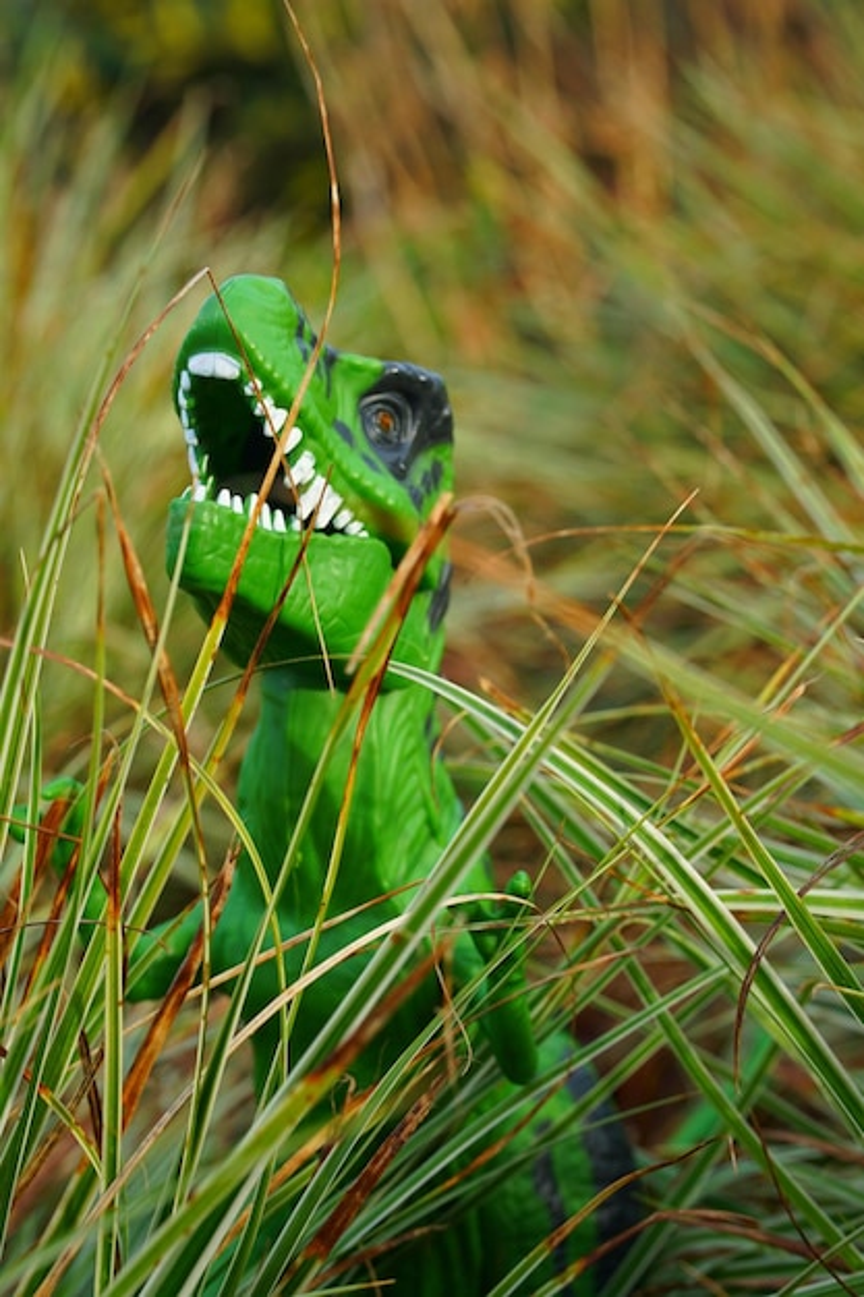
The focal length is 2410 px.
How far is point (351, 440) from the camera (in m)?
0.586
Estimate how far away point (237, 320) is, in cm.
55.6
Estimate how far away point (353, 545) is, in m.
0.575
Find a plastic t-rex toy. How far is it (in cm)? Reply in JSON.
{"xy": [394, 773], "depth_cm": 59.3}
